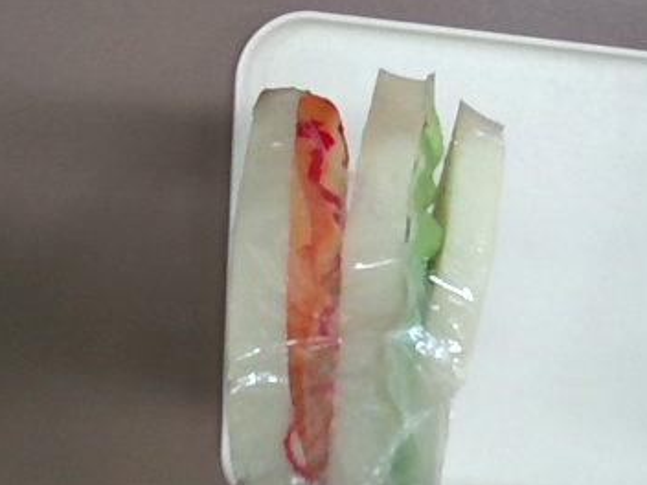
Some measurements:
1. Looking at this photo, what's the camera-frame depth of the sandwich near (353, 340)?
11.9 cm
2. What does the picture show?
A plastic-wrapped sandwich with orange-red and green fillings lies on a white tray on a brownish surface.
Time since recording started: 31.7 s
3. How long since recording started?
31.7 s
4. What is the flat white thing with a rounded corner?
A tray
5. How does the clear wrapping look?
It is shiny and wrinkled, with bright glints of light.
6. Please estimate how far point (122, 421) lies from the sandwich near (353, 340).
32.8 cm
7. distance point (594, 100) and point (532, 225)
7.0 cm
